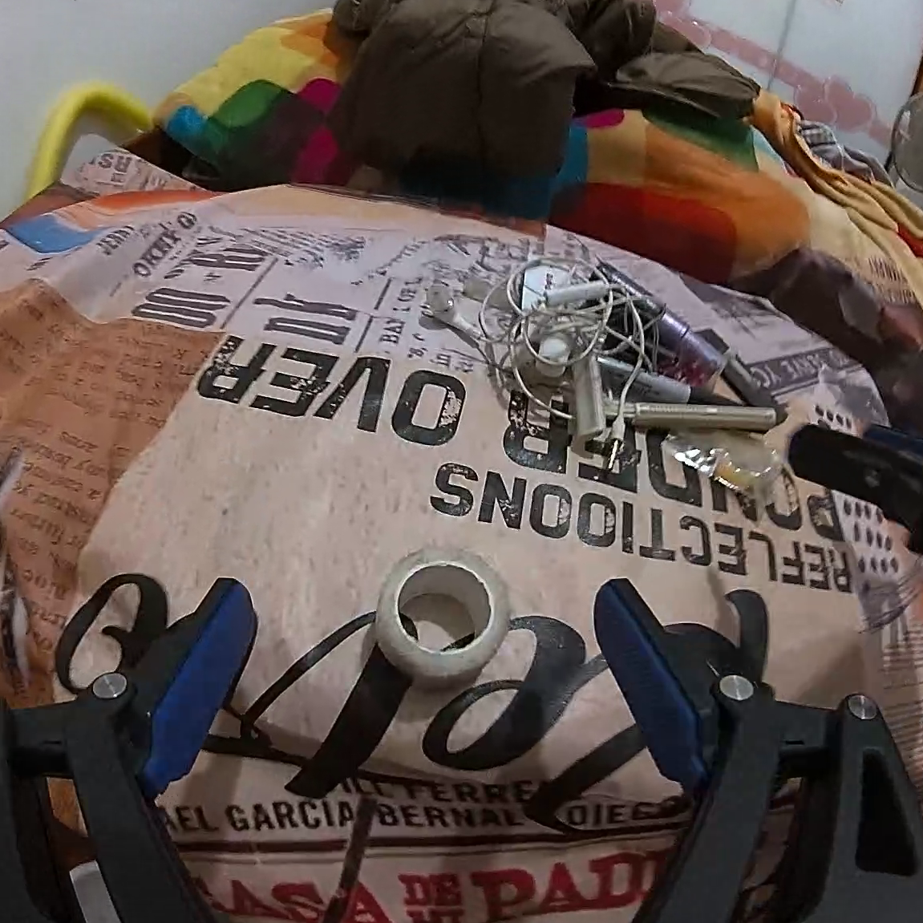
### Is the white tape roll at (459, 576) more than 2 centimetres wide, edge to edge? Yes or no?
Yes

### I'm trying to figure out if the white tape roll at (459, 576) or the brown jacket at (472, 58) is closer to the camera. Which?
The white tape roll

